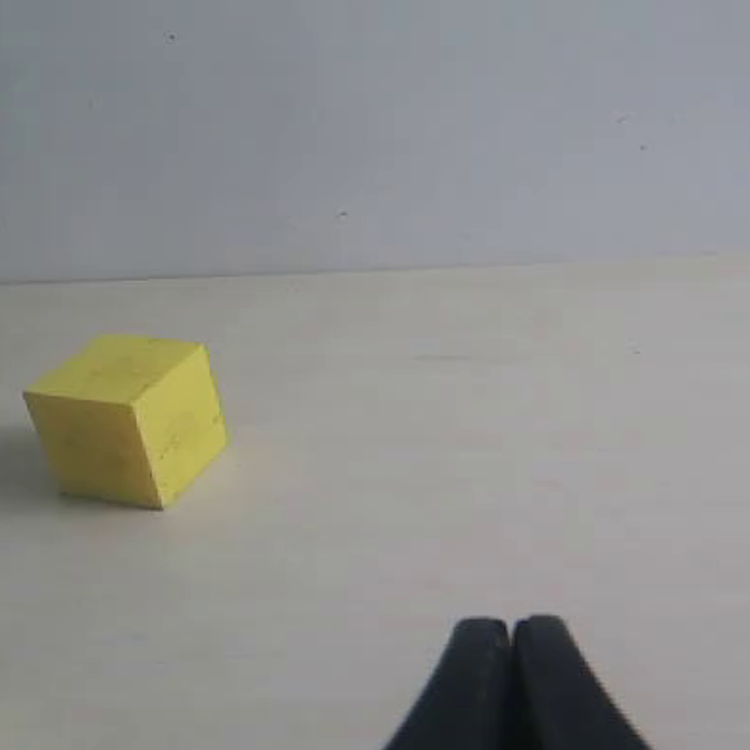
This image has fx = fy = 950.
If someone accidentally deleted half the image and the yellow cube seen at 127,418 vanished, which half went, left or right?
left

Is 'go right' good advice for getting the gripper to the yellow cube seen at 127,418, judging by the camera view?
no

